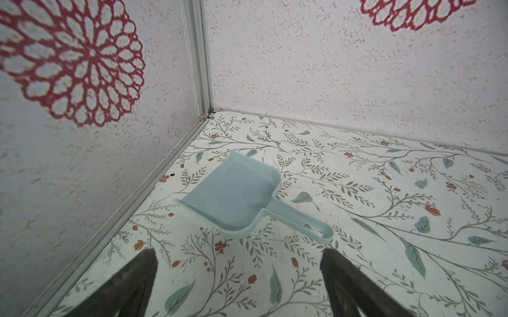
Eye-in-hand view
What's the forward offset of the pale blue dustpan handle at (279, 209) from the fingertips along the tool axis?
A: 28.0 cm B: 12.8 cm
B
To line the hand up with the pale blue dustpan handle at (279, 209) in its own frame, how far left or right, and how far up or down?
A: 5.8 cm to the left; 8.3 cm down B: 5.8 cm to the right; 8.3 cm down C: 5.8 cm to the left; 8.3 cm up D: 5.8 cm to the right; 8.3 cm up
B
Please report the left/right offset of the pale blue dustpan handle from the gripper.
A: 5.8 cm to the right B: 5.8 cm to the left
A
